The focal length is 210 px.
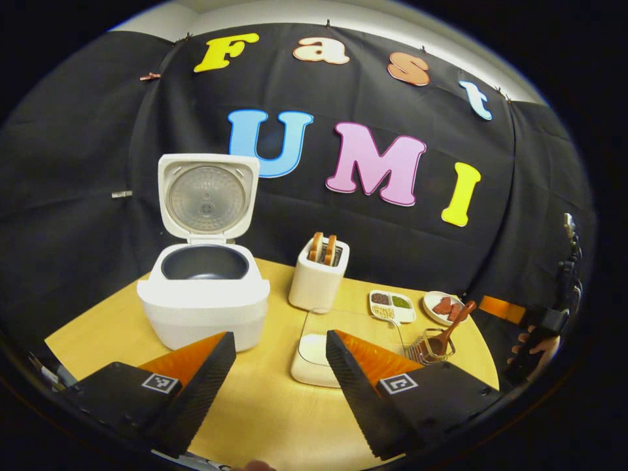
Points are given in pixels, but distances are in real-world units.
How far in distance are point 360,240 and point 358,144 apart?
0.402 metres

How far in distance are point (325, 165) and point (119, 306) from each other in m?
0.825

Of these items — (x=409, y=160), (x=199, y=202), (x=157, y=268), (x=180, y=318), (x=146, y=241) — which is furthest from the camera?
(x=146, y=241)

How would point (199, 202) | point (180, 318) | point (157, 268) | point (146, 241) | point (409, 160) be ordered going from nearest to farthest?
point (180, 318) → point (157, 268) → point (199, 202) → point (409, 160) → point (146, 241)

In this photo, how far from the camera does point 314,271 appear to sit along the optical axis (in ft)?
1.578

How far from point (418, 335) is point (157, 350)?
0.654 m

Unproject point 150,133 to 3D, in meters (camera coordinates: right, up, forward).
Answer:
(-0.699, 0.543, 0.613)

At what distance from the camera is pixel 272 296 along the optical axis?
57.0 centimetres

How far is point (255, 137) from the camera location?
2.252 ft

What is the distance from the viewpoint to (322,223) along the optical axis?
30.56 inches

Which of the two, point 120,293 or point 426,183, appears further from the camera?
point 426,183

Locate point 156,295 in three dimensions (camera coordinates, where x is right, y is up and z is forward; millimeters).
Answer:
(-227, -101, 230)

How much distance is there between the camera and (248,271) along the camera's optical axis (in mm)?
416

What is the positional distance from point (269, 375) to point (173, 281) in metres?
0.271

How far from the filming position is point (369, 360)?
100mm

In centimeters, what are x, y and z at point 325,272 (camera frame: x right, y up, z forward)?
(2.8, -9.7, 47.8)

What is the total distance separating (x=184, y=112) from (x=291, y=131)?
48.3 cm

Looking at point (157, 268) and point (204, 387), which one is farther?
point (157, 268)

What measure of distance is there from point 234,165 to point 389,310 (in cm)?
61.4

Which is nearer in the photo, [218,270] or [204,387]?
[204,387]

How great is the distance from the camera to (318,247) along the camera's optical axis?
538mm

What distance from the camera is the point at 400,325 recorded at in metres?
0.519

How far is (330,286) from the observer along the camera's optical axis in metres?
0.495
